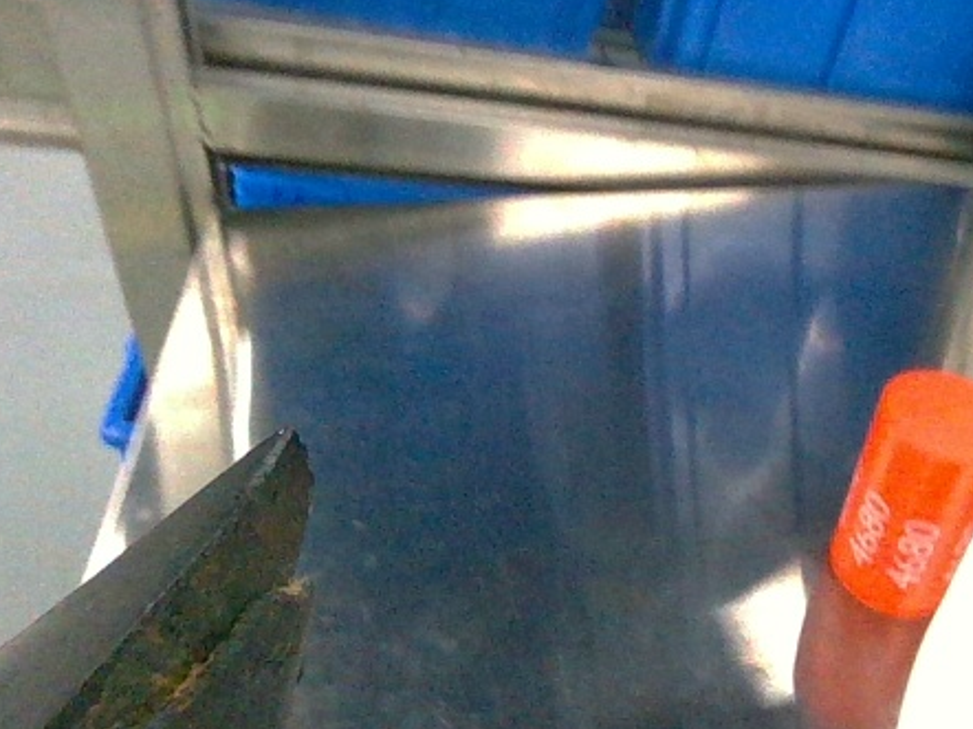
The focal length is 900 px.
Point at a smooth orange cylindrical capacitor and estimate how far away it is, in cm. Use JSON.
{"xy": [943, 439], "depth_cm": 29.7}
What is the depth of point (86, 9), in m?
0.47
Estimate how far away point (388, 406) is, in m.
0.41
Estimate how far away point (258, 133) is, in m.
0.55
